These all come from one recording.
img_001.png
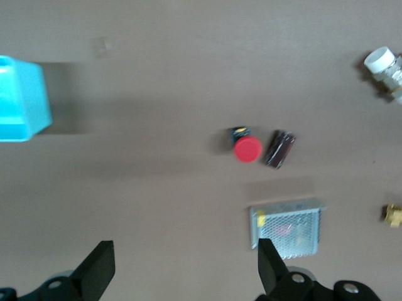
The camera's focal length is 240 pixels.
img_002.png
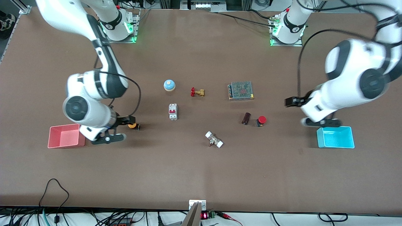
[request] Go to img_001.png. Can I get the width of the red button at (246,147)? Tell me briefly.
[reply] roughly 0.041 metres
